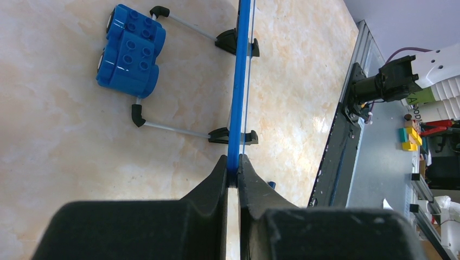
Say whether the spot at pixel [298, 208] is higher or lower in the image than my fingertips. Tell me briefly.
In the image, the spot at pixel [298, 208] appears lower than the fingertips.

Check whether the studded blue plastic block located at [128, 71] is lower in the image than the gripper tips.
No.

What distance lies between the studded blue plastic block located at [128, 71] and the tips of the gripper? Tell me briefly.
15.7 centimeters in a straight line.

